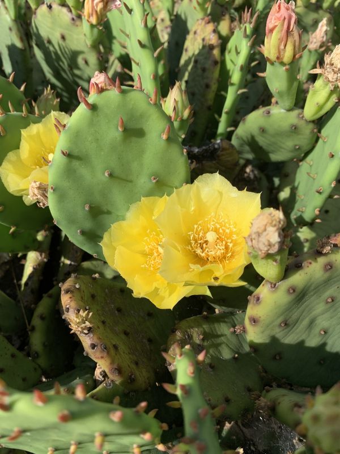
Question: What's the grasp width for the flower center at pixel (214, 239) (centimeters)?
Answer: Looks like 3.5cm.

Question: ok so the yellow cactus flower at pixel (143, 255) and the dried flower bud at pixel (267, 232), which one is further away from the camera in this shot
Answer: the yellow cactus flower

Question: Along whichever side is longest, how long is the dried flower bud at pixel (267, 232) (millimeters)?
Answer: I'd put the dried flower bud at pixel (267, 232) at 30mm.

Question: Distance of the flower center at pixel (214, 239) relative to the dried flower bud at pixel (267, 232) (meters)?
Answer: Just about 0.067m.

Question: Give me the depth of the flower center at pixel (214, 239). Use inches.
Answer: Close to 19.1in.

